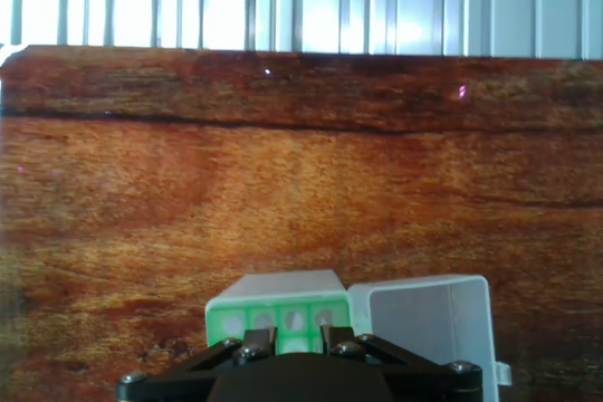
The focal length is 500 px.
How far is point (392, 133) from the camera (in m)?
0.428
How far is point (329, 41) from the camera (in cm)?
43.2
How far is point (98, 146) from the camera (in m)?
0.430
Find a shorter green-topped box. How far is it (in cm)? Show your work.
Location: (296, 302)
Opposite edges: (205, 316), (348, 309)
Size in pixels = sqrt((348 - 205)**2 + (316 - 309)**2) = 143 px
True size ~ 8.4 cm
Distance from the camera = focal length * true size / size in pixels = 500 * 8.4 / 143 = 29.4 cm
